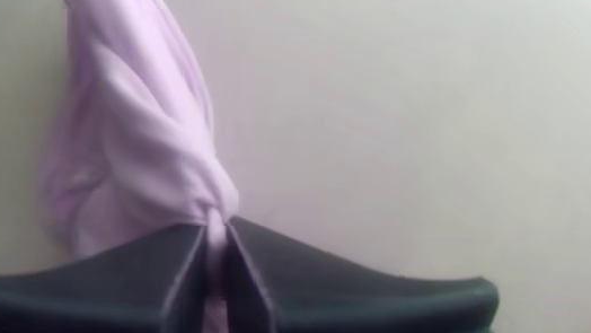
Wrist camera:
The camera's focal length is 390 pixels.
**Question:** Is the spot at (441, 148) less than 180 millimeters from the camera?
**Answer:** no

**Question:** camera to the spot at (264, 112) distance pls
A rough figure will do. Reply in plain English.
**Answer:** The spot at (264, 112) sits about 274 millimeters away.

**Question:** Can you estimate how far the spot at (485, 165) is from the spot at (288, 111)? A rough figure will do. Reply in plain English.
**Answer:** Close to 144 millimeters.

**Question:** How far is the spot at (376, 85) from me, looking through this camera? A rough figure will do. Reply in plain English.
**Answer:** 265 millimeters from the camera.

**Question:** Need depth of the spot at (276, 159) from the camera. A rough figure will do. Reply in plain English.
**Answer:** The camera is 265 millimeters from the spot at (276, 159).

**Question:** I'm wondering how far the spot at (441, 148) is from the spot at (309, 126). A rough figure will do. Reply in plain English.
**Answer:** About 92 millimeters, straight-line.

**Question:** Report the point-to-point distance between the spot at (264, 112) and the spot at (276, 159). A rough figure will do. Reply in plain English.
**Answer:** Best guess: 36 millimeters.

